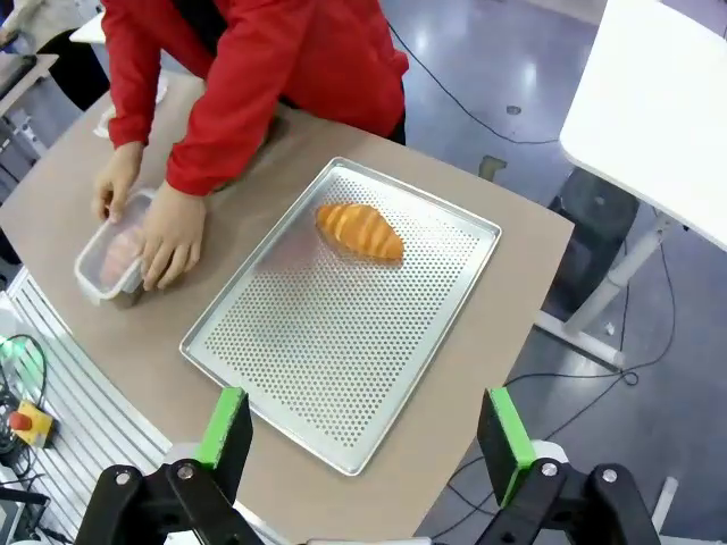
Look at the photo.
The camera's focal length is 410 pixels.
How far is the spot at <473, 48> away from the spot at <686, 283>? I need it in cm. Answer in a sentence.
It comes to 184.2 centimetres.
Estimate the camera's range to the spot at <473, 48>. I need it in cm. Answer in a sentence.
It's 224.5 centimetres away.
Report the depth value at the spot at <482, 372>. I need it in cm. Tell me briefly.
Estimated at 50.8 centimetres.
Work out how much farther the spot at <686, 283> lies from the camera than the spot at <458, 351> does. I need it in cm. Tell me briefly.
Estimated 89.3 centimetres.
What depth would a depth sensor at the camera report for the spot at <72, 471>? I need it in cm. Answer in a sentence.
It's 60.5 centimetres away.
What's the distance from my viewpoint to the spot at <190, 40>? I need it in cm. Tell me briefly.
60.2 centimetres, roughly.
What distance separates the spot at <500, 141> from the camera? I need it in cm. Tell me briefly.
Maybe 187.2 centimetres.
